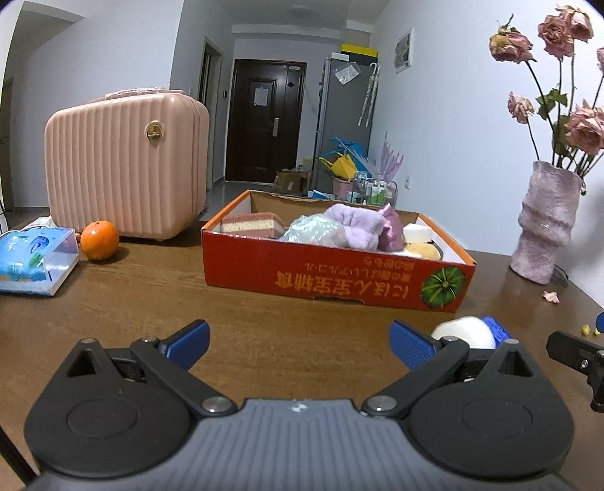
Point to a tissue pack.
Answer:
[31,260]

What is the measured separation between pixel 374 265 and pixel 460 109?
48.51 inches

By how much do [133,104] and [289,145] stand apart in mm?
4407

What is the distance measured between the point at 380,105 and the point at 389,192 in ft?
3.63

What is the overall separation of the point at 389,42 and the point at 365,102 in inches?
28.12

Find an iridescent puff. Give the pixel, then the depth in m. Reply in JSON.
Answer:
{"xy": [315, 233], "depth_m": 0.306}

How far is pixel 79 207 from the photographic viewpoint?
1.218 feet

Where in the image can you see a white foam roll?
(464, 331)

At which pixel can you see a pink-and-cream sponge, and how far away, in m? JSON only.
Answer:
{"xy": [252, 226], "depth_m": 0.345}

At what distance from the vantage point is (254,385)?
8.00 inches

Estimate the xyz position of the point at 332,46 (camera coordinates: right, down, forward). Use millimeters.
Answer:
(522, -3335, 3658)

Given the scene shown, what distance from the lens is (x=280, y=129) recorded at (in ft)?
14.16

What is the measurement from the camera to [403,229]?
14.50 inches

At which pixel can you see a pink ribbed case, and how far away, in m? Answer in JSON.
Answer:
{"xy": [124, 165], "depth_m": 0.351}

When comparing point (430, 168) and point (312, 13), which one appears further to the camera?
point (312, 13)

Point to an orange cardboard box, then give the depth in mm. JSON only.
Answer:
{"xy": [340, 280], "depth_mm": 310}

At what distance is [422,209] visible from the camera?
58.92 inches

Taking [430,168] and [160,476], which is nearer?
[160,476]

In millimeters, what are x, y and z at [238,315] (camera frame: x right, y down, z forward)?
(-65, 65, 284)

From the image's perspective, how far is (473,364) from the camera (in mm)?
81

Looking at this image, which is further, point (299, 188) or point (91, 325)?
point (299, 188)

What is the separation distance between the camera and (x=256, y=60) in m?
3.78

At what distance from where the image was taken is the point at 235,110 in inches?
163.42
